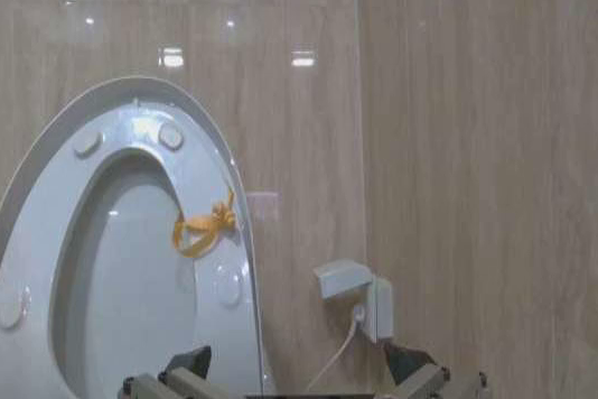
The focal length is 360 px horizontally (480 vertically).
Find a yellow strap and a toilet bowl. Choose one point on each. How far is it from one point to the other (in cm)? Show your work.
Yellow strap: pixel (208, 225), depth ≈ 52.3 cm
Toilet bowl: pixel (92, 298), depth ≈ 54.5 cm
Difference across the image ≈ 20.1 cm
Depth difference = 54.5 − 52.3 = 2.2 cm
Distance = √(difference across the image² + depth difference²) = √(20.1² + 2.2²) = 20.2 cm
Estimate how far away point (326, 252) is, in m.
0.861
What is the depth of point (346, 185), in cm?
87.2
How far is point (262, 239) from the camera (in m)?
0.843
